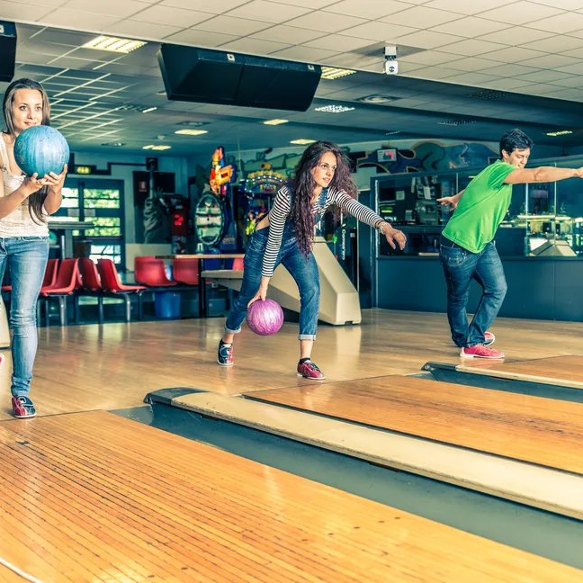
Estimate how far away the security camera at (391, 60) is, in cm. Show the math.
Endpoints: (390, 45), (390, 75)
Real span ≈ 34.8 cm
Apparent span = 75 - 45 = 30 px
Focal length ≈ 820 px
Distance from the camera = focal length · real span / apparent span = 820 · 34.8 / 30 = 951.2 cm
